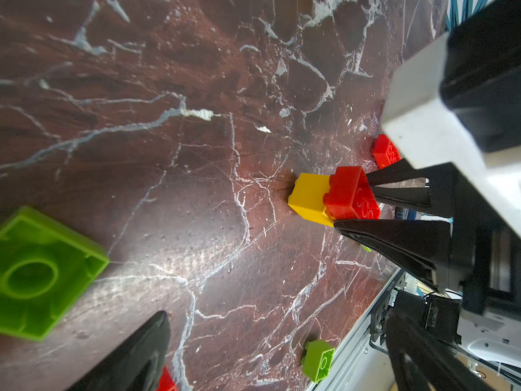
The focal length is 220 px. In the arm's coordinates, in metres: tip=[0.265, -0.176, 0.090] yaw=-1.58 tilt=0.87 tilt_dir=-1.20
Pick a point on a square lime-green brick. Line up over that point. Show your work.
Square lime-green brick: pixel (27, 274)
Where the gripper would land: (194, 262)
Offset right in the picture ≈ -0.070 m
Offset up in the picture ≈ 0.025 m (measured parallel to the ground, though from here the point appears below the landing spot)
Picture right, in the arm's axes = (cos(yaw), sin(yaw)) = (cos(-1.58), sin(-1.58)) = (-0.009, -1.000)
Picture up, in the arm's axes = (-sin(yaw), cos(yaw)) = (1.000, -0.009)
Move = offset right × picture right + offset up × picture up = -0.070 × (-0.009, -1.000) + 0.025 × (1.000, -0.009) = (0.026, 0.070) m
New position = tip + move = (0.265, -0.176) + (0.026, 0.070) = (0.291, -0.106) m
Distance to move = √(0.026² + 0.070²) = 0.075 m
Lined up before moving (within 0.02 m)? 0.075 ≥ 0.02, so no
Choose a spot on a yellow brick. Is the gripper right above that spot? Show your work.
Yellow brick: pixel (309, 199)
Where the gripper would land: (194, 262)
Offset right in the picture ≈ 0.091 m
Offset up in the picture ≈ 0.029 m
Picture right, in the arm's axes = (cos(yaw), sin(yaw)) = (cos(-1.58), sin(-1.58)) = (-0.009, -1.000)
Picture up, in the arm's axes = (-sin(yaw), cos(yaw)) = (1.000, -0.009)
Move = offset right × picture right + offset up × picture up = 0.091 × (-0.009, -1.000) + 0.029 × (1.000, -0.009) = (0.028, -0.091) m
New position = tip + move = (0.265, -0.176) + (0.028, -0.091) = (0.293, -0.267) m
Distance to move = √(0.028² + (-0.091)²) = 0.095 m
Lined up (within 0.02 m)? 0.095 ≥ 0.02, so no
